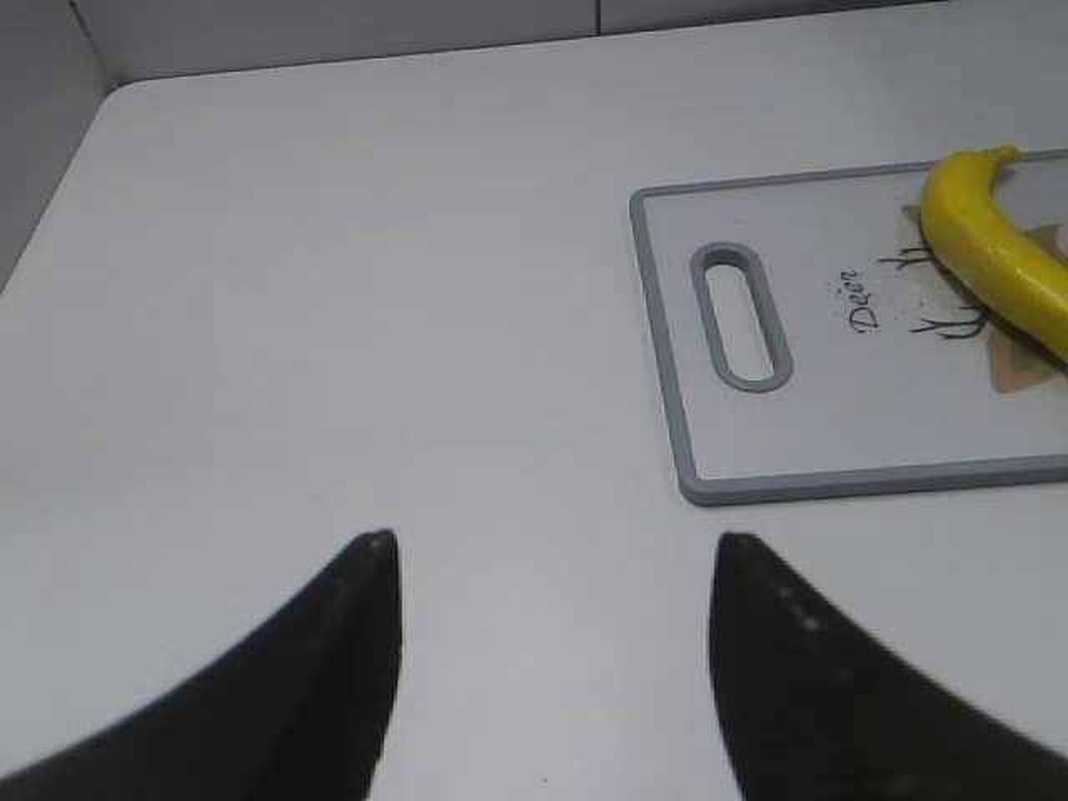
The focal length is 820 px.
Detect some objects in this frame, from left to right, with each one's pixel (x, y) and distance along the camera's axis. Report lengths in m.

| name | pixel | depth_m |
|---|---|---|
| white cutting board | [891, 386] | 0.405 |
| yellow banana | [962, 222] | 0.429 |

